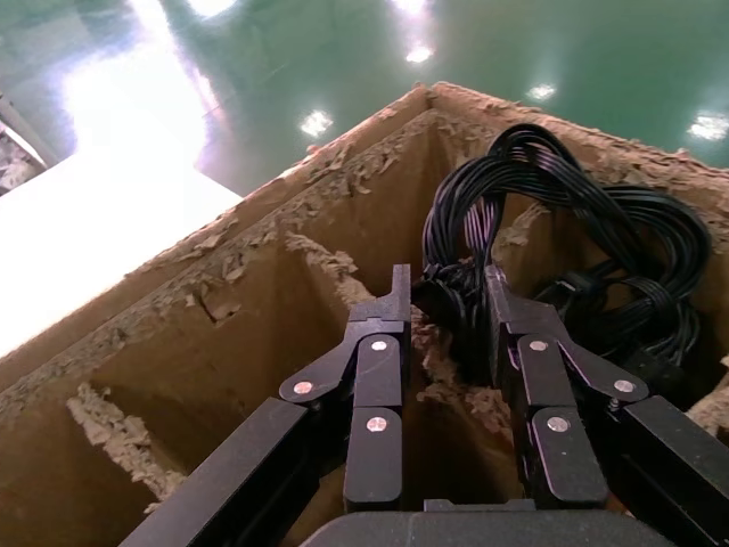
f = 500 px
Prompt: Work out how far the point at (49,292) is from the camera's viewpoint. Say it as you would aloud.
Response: Sixty-five centimetres.

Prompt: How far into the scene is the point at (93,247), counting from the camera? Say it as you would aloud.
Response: Seventy centimetres.

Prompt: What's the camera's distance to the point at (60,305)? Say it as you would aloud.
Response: Sixty-three centimetres.

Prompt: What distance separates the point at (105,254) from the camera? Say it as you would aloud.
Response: Sixty-eight centimetres.

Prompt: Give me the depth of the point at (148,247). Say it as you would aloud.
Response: Sixty-seven centimetres.

